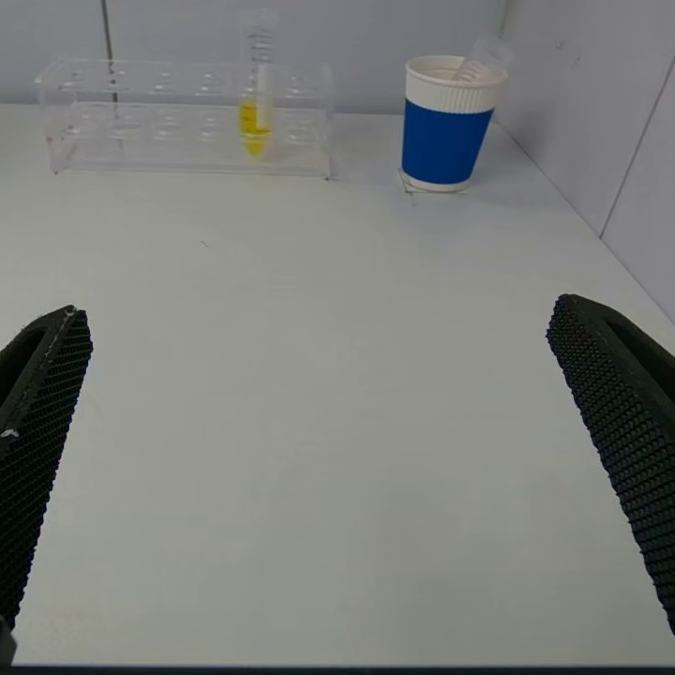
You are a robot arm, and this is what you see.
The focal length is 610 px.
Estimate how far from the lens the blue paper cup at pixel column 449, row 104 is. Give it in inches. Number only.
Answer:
18
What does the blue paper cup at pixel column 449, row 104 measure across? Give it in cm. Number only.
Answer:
6
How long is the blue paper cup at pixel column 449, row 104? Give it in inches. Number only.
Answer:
4
